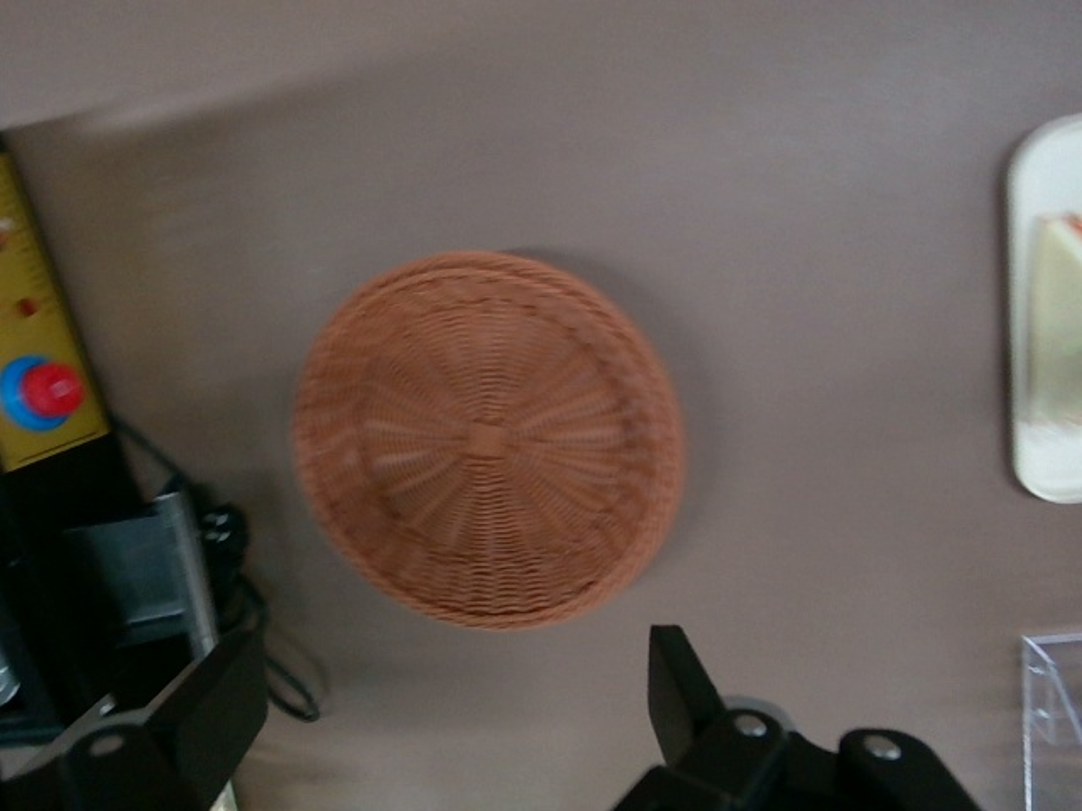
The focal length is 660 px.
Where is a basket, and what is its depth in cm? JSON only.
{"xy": [491, 435], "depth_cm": 52.1}
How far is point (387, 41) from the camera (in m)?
0.463
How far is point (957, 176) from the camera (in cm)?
43.9
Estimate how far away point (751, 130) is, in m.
0.448
